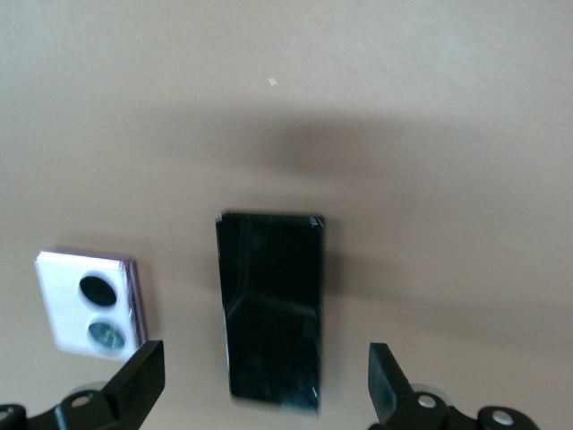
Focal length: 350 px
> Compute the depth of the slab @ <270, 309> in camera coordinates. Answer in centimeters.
The depth is 23.0 cm.
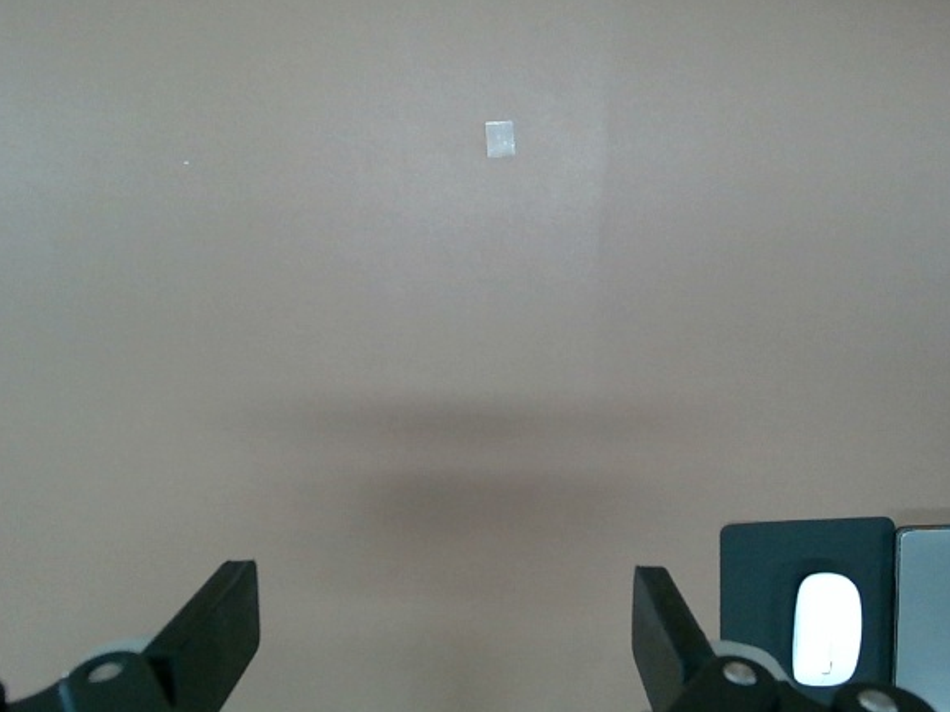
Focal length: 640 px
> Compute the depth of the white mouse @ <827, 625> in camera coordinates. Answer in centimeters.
The depth is 58.3 cm.
